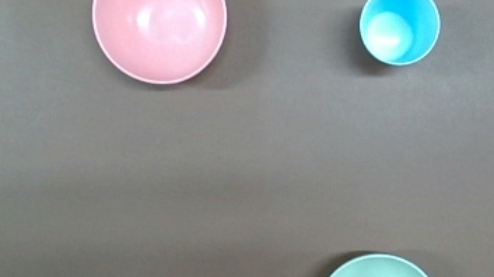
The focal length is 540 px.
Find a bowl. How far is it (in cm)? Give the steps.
Location: (160, 7)
Endpoints: (93, 15), (226, 15)
Apparent size = 226 − 93 = 133 px
True size ≈ 13.0 cm
Depth = focal length × true size / apparent size = 540 × 13.0 / 133 = 52.8 cm
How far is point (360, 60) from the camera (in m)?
0.59
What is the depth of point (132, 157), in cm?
60.2
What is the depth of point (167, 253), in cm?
61.4
